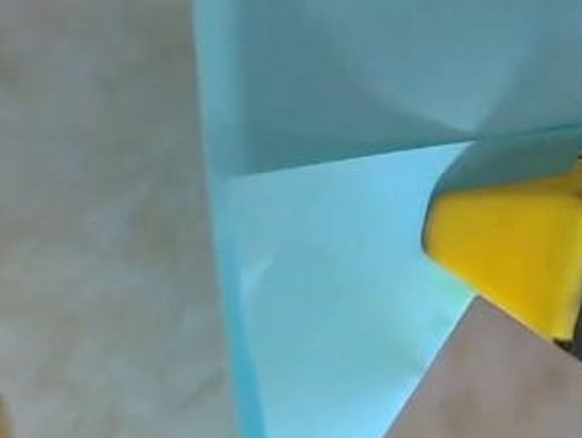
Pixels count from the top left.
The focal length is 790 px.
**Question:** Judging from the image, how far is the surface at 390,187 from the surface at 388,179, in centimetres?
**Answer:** Approximately 0.2 centimetres.

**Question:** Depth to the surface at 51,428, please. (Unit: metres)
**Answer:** Approximately 0.225 metres.

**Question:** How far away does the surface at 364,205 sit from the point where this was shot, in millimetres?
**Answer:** Approximately 180 millimetres.

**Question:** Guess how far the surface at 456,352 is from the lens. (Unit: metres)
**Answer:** Approximately 0.354 metres.

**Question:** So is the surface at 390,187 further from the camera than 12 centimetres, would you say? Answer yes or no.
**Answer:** Yes.

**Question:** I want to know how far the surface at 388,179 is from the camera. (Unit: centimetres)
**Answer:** Approximately 18.1 centimetres.

